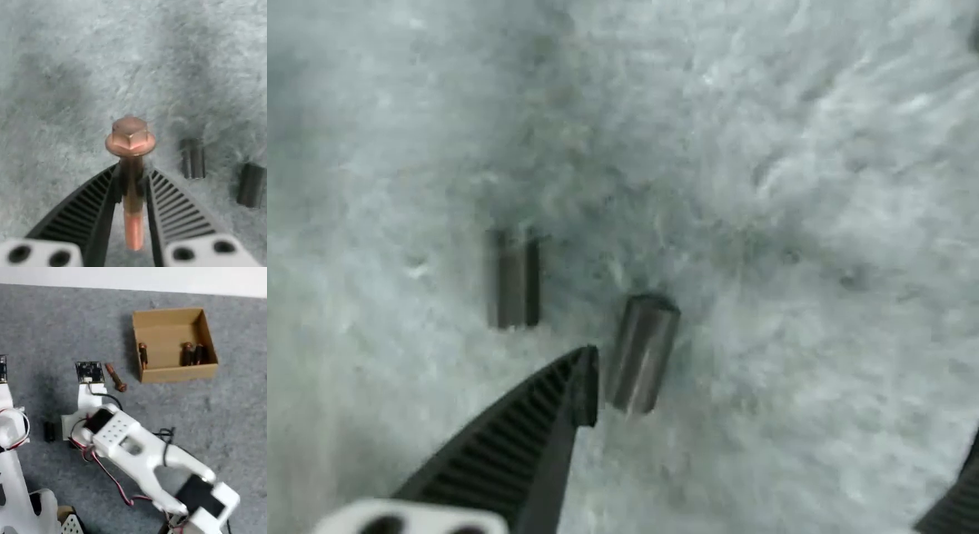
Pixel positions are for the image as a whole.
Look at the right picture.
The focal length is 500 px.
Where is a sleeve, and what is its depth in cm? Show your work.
Pixel: (642, 352)
Endpoints: (623, 411), (657, 293)
Size in pixels = sqrt((657 - 623)^2 + (411 - 293)^2) = 123 px
Physical size: about 4.0 cm
Depth = focal length * physical size / size in pixels = 500 * 4.0 / 123 = 16.3 cm
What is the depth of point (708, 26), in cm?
16.3
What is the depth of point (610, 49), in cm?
17.2
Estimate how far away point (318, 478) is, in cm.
21.7
